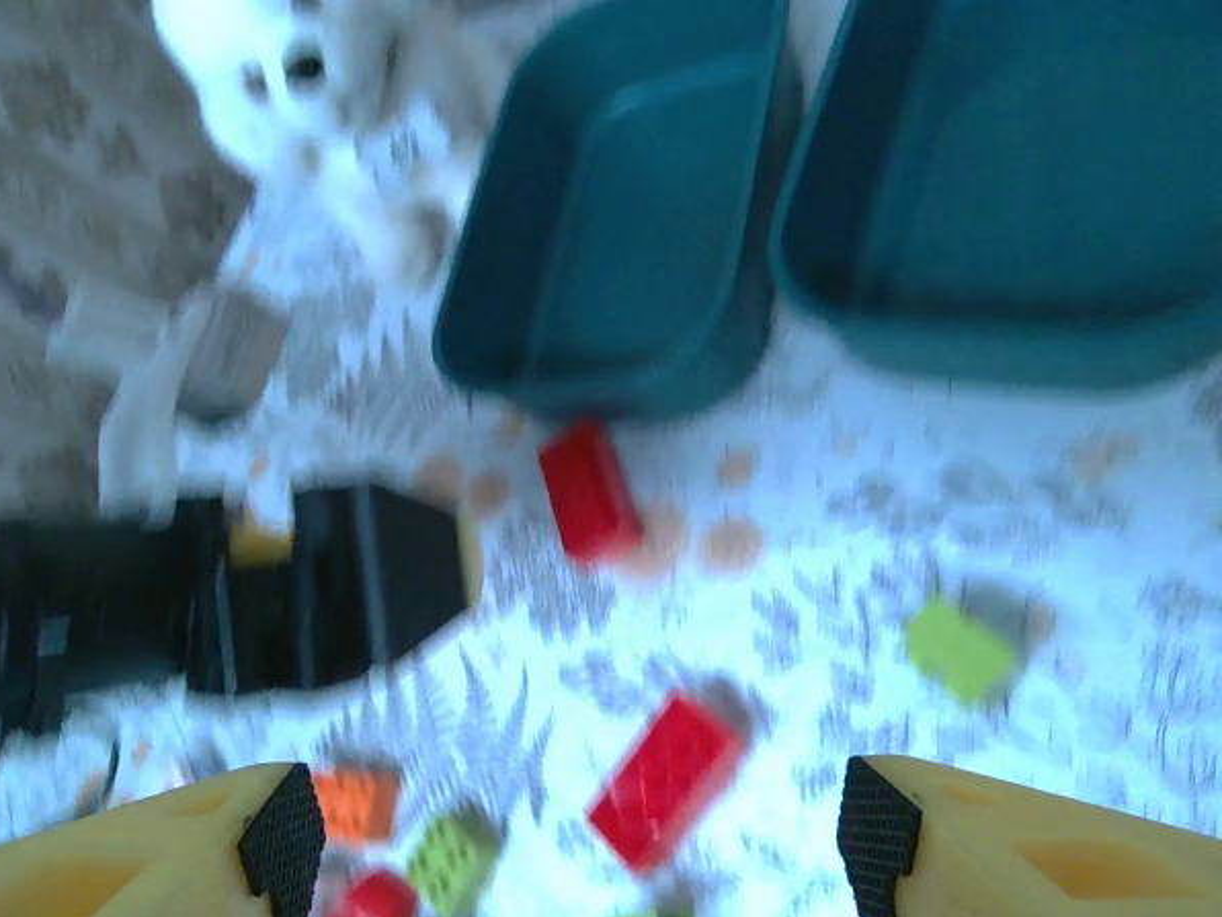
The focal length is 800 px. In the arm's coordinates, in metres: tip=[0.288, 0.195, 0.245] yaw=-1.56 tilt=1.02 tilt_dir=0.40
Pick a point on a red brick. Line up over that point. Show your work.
Red brick: pixel (667, 776)
Going straight down, the gripper lands at: (941, 856)
Offset right in the image ≈ -0.088 m
Offset up in the image ≈ 0.032 m
Image right, in the arm's axes = (cos(yaw), sin(yaw)) = (cos(-1.56), sin(-1.56)) = (0.011, -1.000)
Image up, in the arm's axes = (-sin(yaw), cos(yaw)) = (1.000, 0.011)
Move = offset right × image right + offset up × image up = -0.088 × (0.011, -1.000) + 0.032 × (1.000, 0.011) = (0.031, 0.088) m
Target = tip + move = (0.288, 0.195) + (0.031, 0.088) = (0.319, 0.283) m
Length of the move = √(0.031² + 0.088²) = 0.093 m
Already lined up (within 0.02 m)? 0.093 ≥ 0.02, so no
